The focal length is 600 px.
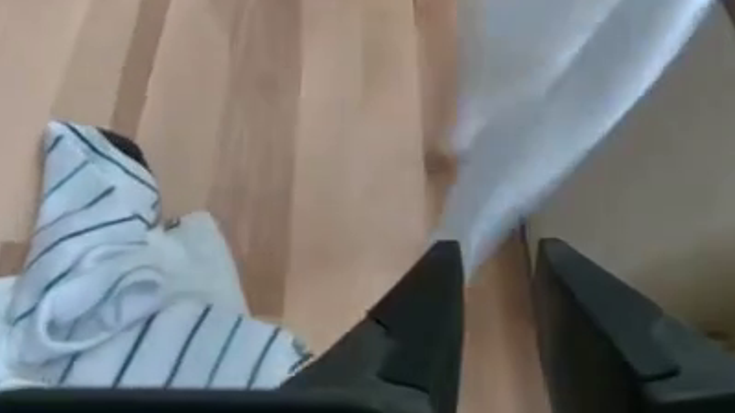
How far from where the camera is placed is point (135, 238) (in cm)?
28.6

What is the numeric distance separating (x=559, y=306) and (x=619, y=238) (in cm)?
25.0

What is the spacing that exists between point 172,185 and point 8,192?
74mm

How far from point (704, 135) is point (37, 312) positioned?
29.2cm

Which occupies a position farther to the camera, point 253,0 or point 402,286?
point 253,0

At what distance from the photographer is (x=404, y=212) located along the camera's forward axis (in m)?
0.38

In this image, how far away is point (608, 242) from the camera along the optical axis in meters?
0.32

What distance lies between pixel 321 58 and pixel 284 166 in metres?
0.10

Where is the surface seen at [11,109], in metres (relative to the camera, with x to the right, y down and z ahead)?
(-0.185, -0.051, 0.331)

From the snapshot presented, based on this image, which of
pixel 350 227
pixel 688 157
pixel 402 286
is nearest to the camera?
pixel 402 286

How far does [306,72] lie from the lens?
41.0 centimetres

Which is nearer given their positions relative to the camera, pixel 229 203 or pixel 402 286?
pixel 402 286

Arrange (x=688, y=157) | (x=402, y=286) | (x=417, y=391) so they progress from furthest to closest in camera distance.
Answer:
1. (x=688, y=157)
2. (x=402, y=286)
3. (x=417, y=391)

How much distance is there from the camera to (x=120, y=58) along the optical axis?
36.8cm

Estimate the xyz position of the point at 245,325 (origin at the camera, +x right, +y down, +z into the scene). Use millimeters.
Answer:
(-57, 56, 300)

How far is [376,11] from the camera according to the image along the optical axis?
0.46 m

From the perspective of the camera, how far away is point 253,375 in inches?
11.54

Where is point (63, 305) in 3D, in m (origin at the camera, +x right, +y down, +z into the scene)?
(-0.118, 0.038, 0.252)

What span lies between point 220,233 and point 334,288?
0.07 metres

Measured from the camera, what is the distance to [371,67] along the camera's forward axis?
433mm

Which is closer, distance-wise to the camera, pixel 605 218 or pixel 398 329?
pixel 398 329

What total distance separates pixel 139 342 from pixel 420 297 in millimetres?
224

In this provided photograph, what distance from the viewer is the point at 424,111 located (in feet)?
1.41
